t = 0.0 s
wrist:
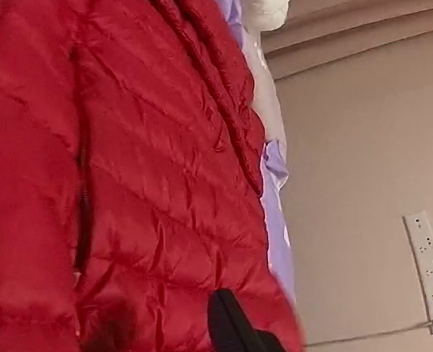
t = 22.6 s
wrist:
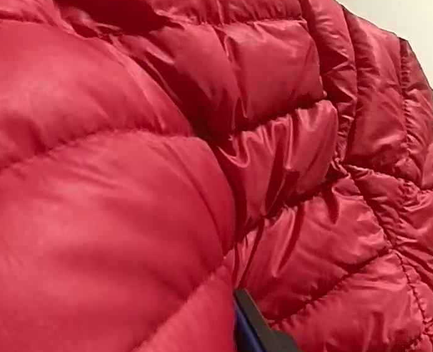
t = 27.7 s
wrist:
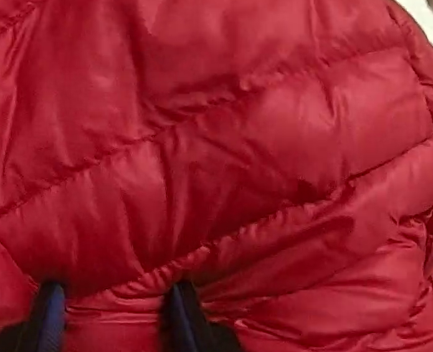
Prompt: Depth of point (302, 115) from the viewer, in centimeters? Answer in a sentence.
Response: Seen from the camera, point (302, 115) lies at a depth of 10.7 cm.

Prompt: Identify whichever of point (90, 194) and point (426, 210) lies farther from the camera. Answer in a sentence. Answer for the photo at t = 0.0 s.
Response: Seen from the camera, of point (90, 194) and point (426, 210) the further one is point (426, 210).

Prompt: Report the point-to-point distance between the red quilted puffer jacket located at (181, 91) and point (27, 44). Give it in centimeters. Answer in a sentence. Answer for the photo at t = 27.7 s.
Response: The 3D distance between the red quilted puffer jacket located at (181, 91) and point (27, 44) comes to 5.2 cm.

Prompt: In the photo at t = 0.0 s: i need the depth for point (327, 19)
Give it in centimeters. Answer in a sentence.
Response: Relative to the camera, point (327, 19) sits at a depth of 156.1 cm.

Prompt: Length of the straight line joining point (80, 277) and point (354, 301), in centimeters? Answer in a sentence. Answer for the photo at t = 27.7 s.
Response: Measured in 3D, the distance from point (80, 277) to point (354, 301) is 8.4 cm.

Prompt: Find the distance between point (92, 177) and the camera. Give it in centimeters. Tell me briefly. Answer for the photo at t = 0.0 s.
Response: The distance between the lens and point (92, 177) is 13.2 cm.

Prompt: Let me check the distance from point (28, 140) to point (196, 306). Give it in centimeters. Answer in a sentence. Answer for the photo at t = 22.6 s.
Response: Measured in 3D, the distance from point (28, 140) to point (196, 306) is 4.6 cm.

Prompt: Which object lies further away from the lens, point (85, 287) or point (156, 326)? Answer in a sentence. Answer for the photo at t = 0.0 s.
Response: Of point (85, 287) and point (156, 326), the camera is farther from point (156, 326).

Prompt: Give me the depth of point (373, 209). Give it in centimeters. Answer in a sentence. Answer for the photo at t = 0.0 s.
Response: From where the picture was taken, point (373, 209) is about 116.0 cm away.

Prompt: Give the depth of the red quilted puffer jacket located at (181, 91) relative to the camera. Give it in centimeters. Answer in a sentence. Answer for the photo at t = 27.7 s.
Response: The estimated depth of the red quilted puffer jacket located at (181, 91) from the camera is 10.5 cm.

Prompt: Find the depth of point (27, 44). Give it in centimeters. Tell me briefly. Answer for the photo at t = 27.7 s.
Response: The camera is separated from point (27, 44) by 10.6 cm.

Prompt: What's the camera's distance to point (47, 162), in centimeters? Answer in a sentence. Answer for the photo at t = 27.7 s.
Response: Relative to the camera, point (47, 162) sits at a depth of 10.3 cm.

